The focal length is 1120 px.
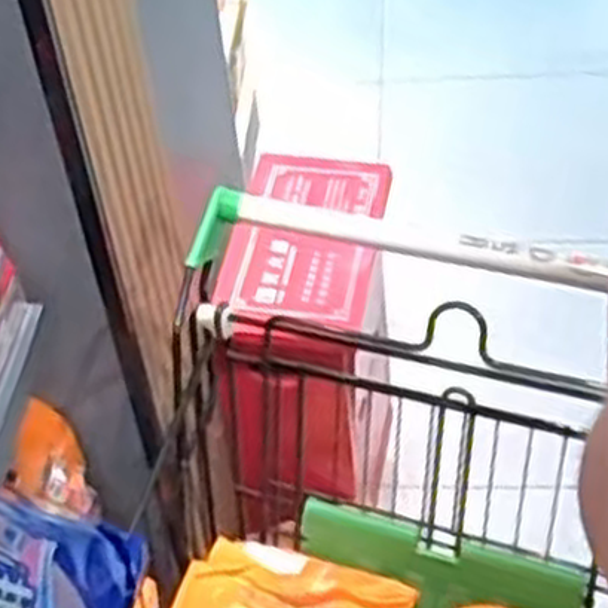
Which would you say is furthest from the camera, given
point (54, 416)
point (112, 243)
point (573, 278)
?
point (54, 416)

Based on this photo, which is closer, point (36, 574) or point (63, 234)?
point (36, 574)

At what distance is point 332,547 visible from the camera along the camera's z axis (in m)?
1.084

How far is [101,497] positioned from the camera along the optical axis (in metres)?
1.282

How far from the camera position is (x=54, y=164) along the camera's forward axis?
969 millimetres

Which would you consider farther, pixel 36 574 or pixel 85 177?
pixel 85 177

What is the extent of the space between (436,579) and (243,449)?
22.1 cm

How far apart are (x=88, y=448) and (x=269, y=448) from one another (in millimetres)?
242

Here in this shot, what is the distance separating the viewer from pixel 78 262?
1056 millimetres

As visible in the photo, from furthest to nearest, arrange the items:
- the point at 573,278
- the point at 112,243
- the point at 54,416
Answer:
the point at 54,416, the point at 112,243, the point at 573,278

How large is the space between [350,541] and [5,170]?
0.468 meters

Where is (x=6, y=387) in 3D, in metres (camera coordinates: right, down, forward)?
(-0.258, 0.072, 0.978)

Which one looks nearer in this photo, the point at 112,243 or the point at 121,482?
the point at 112,243

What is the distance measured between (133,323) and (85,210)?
18.7 cm

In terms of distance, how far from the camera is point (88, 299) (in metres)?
1.093

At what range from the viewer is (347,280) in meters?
1.565

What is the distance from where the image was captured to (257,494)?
1109 millimetres

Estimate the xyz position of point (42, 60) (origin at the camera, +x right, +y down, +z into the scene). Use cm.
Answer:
(-21.4, -19.9, 90.1)

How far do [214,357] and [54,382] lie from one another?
0.227 metres

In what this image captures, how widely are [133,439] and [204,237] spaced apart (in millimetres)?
307

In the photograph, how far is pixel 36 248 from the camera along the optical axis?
104.5 cm

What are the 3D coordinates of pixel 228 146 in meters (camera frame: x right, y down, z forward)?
(-0.115, -0.238, 1.681)

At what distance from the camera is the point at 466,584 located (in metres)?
1.047
